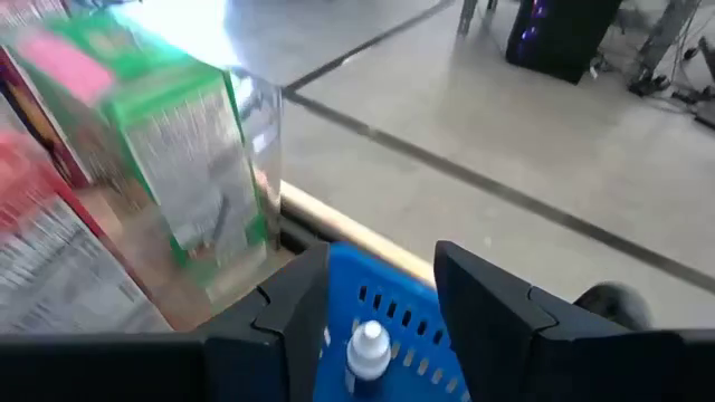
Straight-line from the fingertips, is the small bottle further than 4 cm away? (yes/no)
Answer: yes
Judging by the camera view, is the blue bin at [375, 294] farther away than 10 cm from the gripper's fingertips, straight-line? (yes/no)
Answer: no
